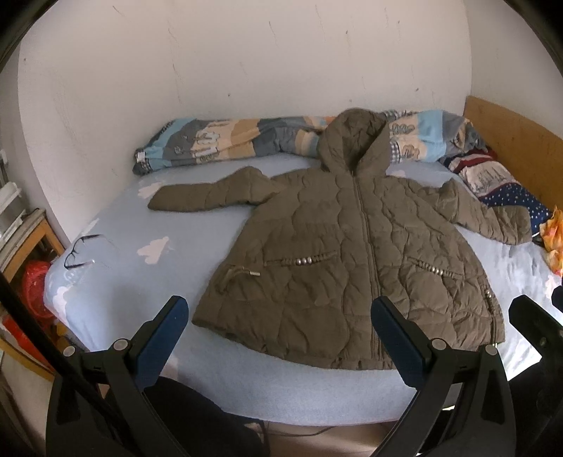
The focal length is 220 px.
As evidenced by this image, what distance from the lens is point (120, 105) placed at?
2.270ft

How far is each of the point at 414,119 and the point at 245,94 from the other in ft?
3.168

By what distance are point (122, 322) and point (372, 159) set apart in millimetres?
843

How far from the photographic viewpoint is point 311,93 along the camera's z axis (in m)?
1.083

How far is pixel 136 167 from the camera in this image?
88.1 centimetres

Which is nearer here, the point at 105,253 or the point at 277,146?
the point at 105,253

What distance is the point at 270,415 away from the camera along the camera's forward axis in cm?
21.8

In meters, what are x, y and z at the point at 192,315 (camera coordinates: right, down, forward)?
(-0.153, 0.140, 0.336)

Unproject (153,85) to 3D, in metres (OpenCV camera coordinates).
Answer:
(-0.741, -0.874, 0.869)

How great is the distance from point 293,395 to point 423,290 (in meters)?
0.260

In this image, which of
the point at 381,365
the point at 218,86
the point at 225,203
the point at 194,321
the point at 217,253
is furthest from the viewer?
the point at 218,86

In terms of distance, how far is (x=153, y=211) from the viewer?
62.0 cm

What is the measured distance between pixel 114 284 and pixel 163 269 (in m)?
0.142

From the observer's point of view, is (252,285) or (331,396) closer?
(331,396)

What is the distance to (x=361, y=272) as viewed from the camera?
34.5cm

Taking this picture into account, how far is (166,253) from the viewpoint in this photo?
46.7cm

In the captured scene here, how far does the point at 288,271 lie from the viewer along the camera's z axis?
1.211 feet

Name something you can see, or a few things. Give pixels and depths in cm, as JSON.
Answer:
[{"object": "light blue bed", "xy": [141, 281], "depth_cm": 39.9}, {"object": "rolled patterned quilt", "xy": [246, 141], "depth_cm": 86.2}, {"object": "olive quilted hooded jacket", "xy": [338, 253], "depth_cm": 38.3}]
